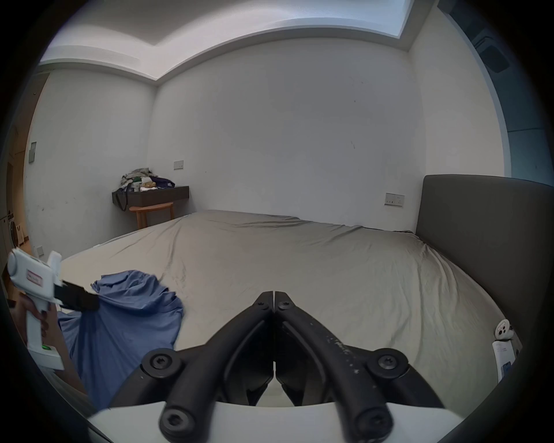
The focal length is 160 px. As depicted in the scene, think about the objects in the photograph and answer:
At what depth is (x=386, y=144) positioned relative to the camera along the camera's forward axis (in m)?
1.018

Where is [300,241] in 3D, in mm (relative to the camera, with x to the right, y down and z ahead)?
(129, 108, 885)

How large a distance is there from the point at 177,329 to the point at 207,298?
0.458 feet

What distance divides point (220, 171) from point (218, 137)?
0.352m

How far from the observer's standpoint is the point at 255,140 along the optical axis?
132.0 cm

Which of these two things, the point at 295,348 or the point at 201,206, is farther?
the point at 201,206

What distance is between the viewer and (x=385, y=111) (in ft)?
3.092

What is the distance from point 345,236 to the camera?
3.266 ft

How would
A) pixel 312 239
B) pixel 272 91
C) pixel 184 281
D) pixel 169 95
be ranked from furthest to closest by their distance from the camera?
1. pixel 169 95
2. pixel 272 91
3. pixel 312 239
4. pixel 184 281

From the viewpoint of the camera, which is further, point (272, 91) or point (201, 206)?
point (201, 206)

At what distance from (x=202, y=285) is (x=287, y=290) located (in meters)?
0.272

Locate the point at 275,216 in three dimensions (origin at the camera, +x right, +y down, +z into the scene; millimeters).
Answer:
(-15, -48, 1403)

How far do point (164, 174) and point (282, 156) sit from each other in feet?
5.175

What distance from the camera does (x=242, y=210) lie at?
151.5cm

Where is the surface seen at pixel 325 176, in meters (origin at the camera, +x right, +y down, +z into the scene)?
(0.384, -0.362, 1.232)

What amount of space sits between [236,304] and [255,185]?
1158 mm

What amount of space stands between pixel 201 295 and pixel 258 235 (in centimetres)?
55.8

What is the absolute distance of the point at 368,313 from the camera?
14.38 inches

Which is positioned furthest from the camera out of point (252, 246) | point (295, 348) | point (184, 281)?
point (252, 246)

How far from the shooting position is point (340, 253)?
0.750 m

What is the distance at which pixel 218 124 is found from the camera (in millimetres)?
1378

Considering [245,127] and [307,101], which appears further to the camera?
[245,127]

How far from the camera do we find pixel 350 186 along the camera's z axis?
1194 mm
